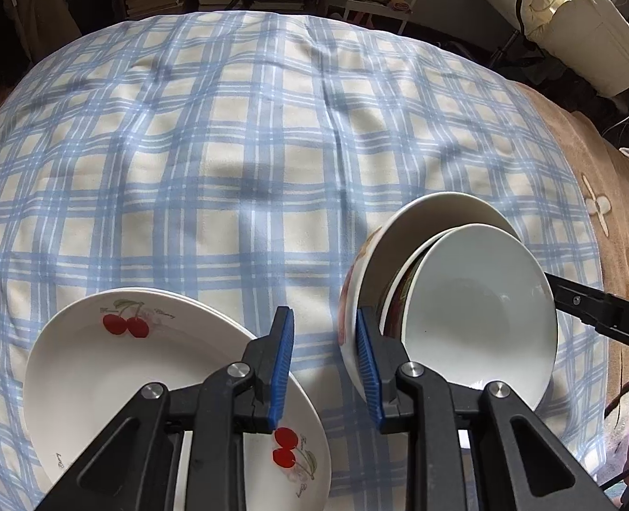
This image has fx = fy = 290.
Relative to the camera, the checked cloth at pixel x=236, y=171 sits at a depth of 18 centimetres.
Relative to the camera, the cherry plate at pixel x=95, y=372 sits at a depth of 13 centimetres.
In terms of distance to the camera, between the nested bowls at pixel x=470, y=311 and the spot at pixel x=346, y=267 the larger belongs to the spot at pixel x=346, y=267.
